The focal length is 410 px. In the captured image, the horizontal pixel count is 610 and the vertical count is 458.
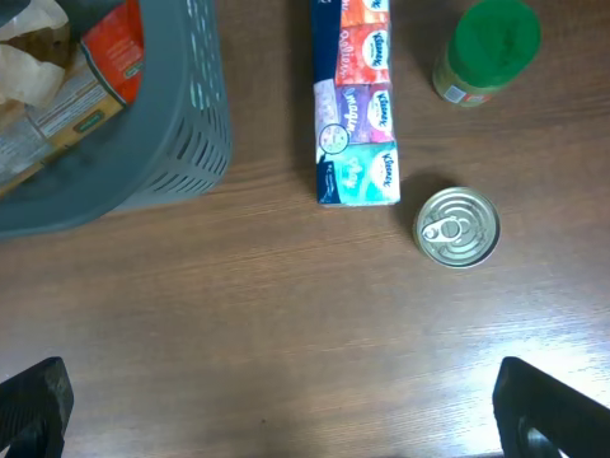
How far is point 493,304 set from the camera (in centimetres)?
41.9

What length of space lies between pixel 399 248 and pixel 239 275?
0.169m

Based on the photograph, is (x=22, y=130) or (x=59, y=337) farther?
(x=59, y=337)

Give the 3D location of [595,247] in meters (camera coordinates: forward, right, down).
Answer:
(0.412, 0.282, 0.018)

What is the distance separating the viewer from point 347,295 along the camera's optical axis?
429mm

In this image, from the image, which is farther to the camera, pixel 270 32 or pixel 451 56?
pixel 270 32

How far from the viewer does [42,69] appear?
0.364 meters

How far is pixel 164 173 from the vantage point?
0.808ft

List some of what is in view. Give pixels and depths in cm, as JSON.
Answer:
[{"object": "tin can", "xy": [456, 227], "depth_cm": 39.2}, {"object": "green lid", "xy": [491, 52], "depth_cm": 34.1}, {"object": "tissue pack", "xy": [355, 102], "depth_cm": 37.3}]

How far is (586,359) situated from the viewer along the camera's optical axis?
412 mm

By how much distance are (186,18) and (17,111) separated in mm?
322

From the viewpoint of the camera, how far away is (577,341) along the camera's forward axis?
0.412 meters

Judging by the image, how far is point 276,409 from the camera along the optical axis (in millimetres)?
434

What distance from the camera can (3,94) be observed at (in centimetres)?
36.3

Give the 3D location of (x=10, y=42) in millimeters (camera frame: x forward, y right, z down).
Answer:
(396, -295, -187)

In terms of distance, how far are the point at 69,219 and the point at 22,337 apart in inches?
15.75

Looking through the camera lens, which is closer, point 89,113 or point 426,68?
point 89,113

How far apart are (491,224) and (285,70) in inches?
10.13
